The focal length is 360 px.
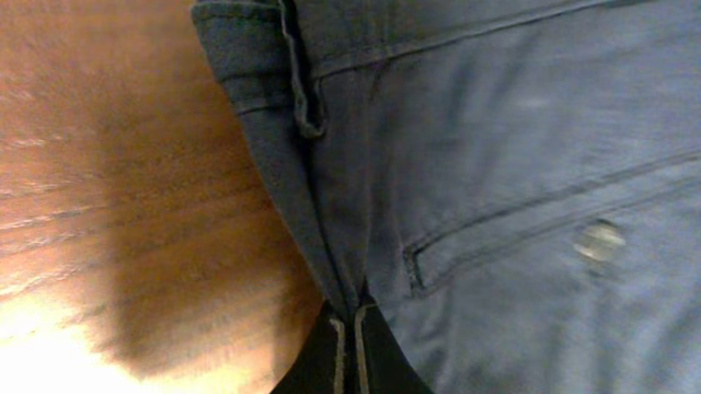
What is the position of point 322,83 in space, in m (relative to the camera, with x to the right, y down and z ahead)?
(-0.008, -0.034, 0.109)

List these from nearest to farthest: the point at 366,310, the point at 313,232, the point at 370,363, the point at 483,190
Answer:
the point at 370,363 < the point at 366,310 < the point at 313,232 < the point at 483,190

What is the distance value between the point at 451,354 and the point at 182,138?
115 mm

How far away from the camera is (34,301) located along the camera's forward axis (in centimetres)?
8.4

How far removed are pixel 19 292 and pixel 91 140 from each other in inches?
1.54

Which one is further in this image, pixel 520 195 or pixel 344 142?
pixel 520 195

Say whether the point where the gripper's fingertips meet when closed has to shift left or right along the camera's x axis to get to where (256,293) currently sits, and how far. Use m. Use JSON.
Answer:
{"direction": "left", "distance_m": 0.027}

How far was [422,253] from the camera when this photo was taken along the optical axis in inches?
4.85

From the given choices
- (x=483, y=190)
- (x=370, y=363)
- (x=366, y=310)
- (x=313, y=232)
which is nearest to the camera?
(x=370, y=363)

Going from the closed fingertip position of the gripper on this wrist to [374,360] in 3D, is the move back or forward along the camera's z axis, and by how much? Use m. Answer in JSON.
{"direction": "back", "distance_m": 0.031}

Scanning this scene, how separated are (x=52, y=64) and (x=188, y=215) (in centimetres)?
4.6

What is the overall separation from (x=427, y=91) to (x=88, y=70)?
0.097m

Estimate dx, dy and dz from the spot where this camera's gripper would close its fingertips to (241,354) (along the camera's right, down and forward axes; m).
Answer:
(-0.032, 0.013, 0.012)

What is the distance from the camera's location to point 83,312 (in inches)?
3.48

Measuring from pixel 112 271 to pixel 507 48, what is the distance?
145mm

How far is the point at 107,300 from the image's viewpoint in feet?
0.296

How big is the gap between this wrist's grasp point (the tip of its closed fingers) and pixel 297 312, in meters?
0.024

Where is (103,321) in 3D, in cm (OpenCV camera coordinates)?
(-6.3, 3.2, 9.0)

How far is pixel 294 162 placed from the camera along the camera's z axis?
106 mm

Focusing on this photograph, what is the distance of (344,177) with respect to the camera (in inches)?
4.43

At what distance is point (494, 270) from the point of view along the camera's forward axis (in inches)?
5.27

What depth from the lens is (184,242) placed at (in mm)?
97

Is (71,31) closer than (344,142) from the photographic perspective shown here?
Yes

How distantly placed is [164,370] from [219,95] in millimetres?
78

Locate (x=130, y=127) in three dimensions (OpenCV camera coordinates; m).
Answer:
(-0.054, -0.017, 0.089)

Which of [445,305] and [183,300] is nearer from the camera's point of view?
[183,300]

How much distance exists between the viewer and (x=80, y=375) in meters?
0.089
